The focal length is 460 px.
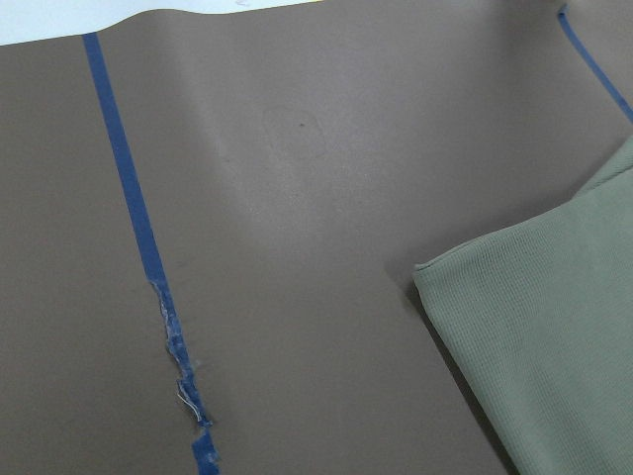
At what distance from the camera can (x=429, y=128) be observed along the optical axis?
1.139ft

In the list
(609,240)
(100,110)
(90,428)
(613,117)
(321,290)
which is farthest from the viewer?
(613,117)

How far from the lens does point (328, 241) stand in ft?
0.963

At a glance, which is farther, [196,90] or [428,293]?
[196,90]

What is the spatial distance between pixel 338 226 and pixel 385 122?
9.7 cm

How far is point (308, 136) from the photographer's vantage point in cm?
32.6

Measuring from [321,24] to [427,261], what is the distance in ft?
0.707

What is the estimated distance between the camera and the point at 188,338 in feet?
0.836

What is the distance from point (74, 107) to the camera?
305 mm

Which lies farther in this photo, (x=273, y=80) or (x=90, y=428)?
(x=273, y=80)

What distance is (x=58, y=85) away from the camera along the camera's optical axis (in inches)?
12.19

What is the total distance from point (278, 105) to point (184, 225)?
0.115 meters

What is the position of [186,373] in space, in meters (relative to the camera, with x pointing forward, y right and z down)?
(0.247, -0.070, 0.072)

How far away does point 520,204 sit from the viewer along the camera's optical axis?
0.332m

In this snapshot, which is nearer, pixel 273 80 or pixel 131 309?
pixel 131 309

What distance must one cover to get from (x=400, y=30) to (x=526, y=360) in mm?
279

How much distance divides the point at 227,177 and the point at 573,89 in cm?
30.4

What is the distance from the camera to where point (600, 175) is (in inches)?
14.00

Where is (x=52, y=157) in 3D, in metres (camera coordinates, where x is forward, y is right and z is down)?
(0.287, -0.165, -0.052)

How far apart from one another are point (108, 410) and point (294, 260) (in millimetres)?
128

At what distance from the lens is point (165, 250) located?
10.77 inches

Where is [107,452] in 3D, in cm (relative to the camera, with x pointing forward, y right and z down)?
(22.6, -10.3, 10.5)

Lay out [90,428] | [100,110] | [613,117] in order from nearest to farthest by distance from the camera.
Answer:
[90,428] → [100,110] → [613,117]
